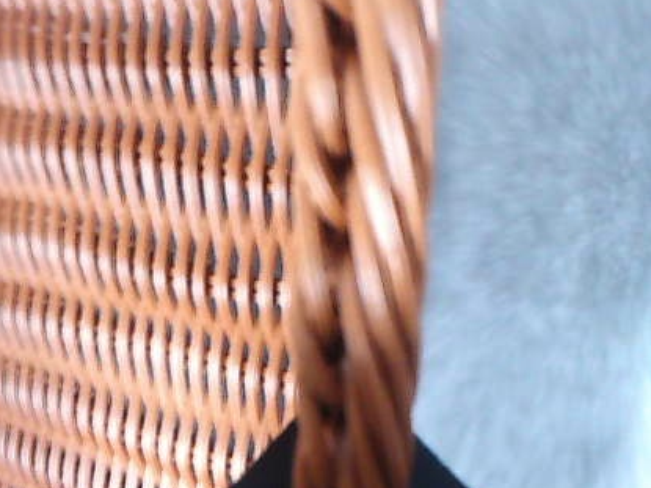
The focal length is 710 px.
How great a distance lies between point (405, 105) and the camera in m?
0.07

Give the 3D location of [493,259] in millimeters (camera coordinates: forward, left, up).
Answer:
(172, -41, -4)

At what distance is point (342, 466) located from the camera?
0.08 metres

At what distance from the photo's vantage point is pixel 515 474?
0.586 ft

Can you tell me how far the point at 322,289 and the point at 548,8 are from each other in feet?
0.35

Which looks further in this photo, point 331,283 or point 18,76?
point 18,76

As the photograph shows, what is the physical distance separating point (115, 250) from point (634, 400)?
13.1cm

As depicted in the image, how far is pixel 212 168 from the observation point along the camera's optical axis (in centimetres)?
16.2

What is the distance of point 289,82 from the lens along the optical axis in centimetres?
15.4

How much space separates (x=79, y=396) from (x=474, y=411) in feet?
0.34

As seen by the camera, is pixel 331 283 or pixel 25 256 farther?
pixel 25 256

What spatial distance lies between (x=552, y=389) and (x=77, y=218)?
12.6 cm

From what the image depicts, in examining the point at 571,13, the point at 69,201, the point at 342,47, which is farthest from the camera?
the point at 69,201

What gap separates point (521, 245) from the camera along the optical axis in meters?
0.17

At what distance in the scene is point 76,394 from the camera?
190 millimetres

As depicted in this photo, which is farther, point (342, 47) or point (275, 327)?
point (275, 327)

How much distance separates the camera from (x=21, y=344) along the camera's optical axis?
0.20 meters

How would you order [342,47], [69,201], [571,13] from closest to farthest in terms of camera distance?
[342,47]
[571,13]
[69,201]

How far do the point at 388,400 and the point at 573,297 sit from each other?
10.1 centimetres

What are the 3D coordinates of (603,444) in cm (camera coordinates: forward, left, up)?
(16.7, -6.7, -4.9)

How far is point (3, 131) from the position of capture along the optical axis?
0.624 ft

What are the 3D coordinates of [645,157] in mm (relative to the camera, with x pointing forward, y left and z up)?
(154, -70, 19)

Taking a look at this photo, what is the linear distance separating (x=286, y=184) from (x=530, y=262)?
6.2 cm
